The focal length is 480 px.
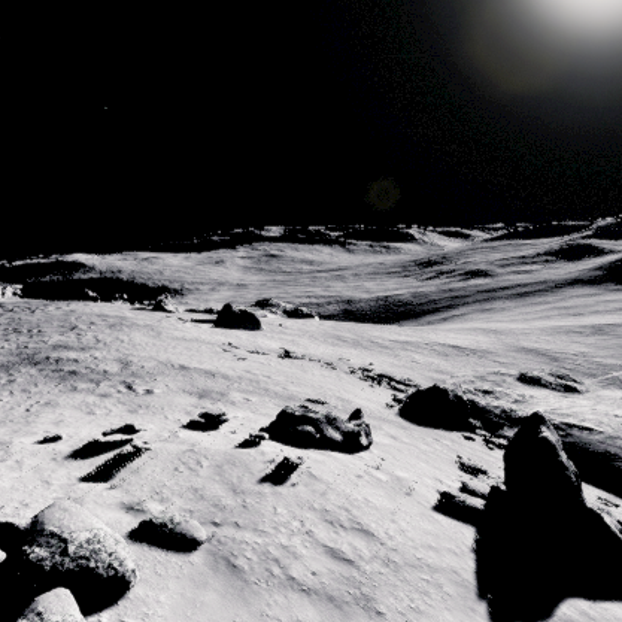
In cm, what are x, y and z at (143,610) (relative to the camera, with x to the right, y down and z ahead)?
(-220, 394, 690)

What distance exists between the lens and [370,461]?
1441 centimetres

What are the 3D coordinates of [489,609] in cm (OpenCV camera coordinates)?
(295, 482, 829)

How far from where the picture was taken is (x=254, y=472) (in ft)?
37.8

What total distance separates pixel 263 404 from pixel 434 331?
2127 inches

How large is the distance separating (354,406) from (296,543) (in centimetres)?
1552

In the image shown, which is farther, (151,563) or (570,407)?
(570,407)

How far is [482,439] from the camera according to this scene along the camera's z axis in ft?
78.6

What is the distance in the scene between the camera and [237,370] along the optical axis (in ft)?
97.7

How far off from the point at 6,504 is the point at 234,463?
15.3ft

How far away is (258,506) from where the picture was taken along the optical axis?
32.9ft

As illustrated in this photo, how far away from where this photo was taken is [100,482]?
10.6 metres

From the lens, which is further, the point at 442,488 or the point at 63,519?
the point at 442,488

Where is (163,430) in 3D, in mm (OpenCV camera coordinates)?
(-4485, 3579, 15262)

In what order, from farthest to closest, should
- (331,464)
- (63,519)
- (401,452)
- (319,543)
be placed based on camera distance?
(401,452) > (331,464) > (319,543) > (63,519)

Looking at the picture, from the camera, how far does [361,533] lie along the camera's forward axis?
32.2ft

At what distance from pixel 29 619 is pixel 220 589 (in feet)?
8.18

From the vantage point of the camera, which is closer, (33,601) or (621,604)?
(33,601)

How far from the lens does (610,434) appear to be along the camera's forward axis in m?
23.2

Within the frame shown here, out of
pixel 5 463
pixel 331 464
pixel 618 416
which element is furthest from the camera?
pixel 618 416

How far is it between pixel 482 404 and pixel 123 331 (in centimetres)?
2897

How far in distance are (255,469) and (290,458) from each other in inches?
32.5

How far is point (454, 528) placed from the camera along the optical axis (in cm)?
1090
